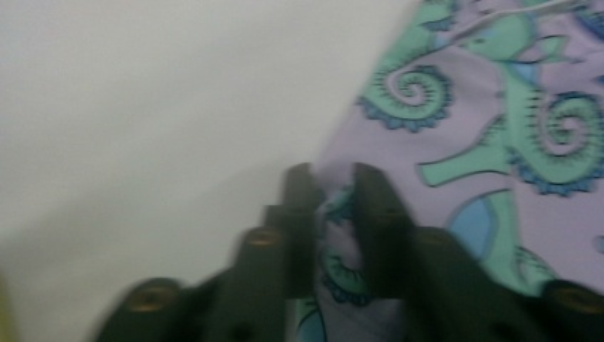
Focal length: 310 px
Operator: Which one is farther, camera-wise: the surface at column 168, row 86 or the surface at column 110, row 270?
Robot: surface at column 168, row 86
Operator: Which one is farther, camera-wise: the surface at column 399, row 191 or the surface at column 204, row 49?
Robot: surface at column 204, row 49
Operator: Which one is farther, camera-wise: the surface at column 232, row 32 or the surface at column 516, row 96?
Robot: surface at column 232, row 32
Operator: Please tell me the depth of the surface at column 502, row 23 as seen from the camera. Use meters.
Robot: 0.131
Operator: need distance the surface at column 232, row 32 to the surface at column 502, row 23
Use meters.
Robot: 0.119
